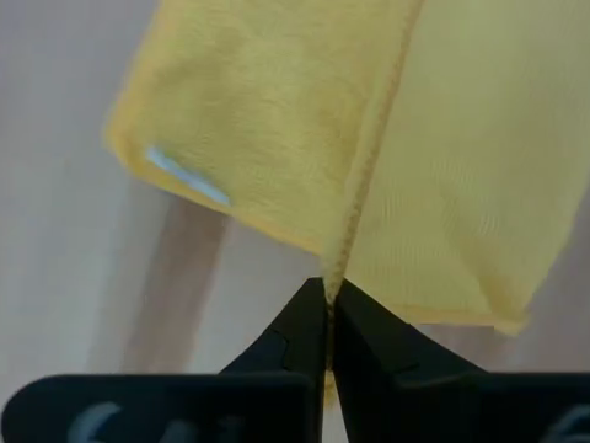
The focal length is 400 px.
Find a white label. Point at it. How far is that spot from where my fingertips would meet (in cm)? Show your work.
Where the fingertips would meet: pixel (323, 295), depth ≈ 11.0 cm
White label: pixel (184, 176), depth ≈ 15.1 cm
Forward = object depth − fingertip depth = 15.1 − 11.0 = 4.1 cm
Right of the fingertips ≈ -4.9 cm
Down from the fingertips ≈ -3.8 cm
Distance = √(forward² + right² + down²) = √(4.1² + (-4.9)² + (-3.8)²) = 7.4 cm
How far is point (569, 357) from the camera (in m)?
0.168
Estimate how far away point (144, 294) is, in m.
0.165
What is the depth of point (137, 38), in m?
0.146
